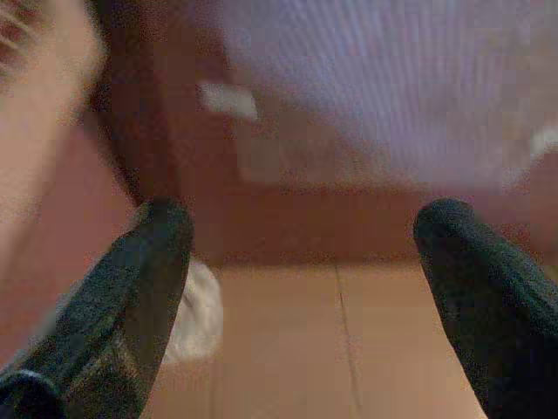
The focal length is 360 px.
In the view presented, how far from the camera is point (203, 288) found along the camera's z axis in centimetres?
79.2

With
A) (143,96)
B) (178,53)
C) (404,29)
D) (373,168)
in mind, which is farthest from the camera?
(373,168)

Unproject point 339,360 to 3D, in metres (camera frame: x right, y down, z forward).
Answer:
(0.122, 0.315, 0.731)

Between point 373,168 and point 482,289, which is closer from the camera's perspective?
point 482,289

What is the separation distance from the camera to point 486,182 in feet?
1.757

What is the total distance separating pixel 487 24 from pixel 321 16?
0.146m

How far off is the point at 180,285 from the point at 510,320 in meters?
0.073

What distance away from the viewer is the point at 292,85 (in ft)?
1.236

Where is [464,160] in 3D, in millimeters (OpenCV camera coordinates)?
(257, -70, 489)

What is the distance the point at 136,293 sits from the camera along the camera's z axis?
2.50 inches

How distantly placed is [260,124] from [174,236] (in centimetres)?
37.7

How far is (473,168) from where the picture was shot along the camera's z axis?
1.656ft

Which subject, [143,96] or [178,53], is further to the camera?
[143,96]

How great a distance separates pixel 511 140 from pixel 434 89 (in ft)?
0.517

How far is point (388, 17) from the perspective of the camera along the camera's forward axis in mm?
297

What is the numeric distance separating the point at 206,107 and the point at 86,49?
0.143 meters

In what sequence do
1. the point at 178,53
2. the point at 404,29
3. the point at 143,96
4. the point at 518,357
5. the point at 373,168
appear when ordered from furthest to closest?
the point at 373,168, the point at 143,96, the point at 178,53, the point at 404,29, the point at 518,357

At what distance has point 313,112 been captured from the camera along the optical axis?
41.3 centimetres

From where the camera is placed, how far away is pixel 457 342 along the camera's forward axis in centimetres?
7.8

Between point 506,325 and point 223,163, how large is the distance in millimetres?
485

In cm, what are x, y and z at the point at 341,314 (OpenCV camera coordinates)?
(13.5, 23.6, 79.2)

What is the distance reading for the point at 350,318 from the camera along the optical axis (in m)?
0.781

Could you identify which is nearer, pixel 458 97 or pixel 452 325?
pixel 452 325
